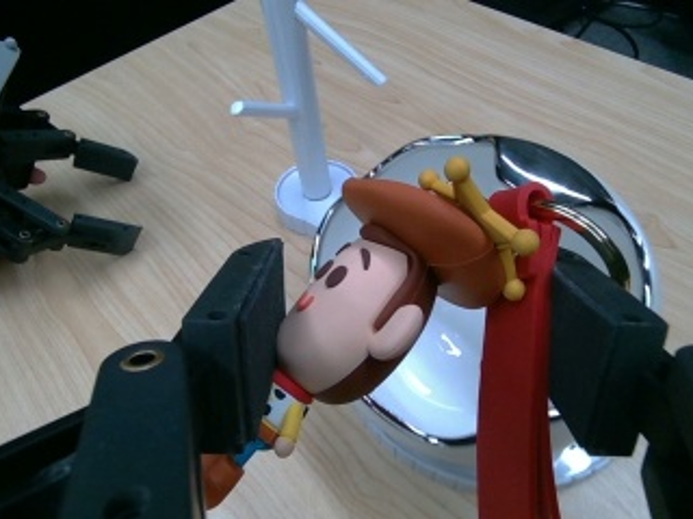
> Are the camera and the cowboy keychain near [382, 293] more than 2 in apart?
Yes
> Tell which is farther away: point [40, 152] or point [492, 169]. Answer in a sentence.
Point [40, 152] is further.
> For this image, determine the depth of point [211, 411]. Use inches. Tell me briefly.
Depth: 2.9 in.
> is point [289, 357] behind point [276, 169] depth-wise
No
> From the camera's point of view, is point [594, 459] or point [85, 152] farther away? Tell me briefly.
Probably point [85, 152].
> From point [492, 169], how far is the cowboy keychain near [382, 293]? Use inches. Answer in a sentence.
It comes to 4.4 in.
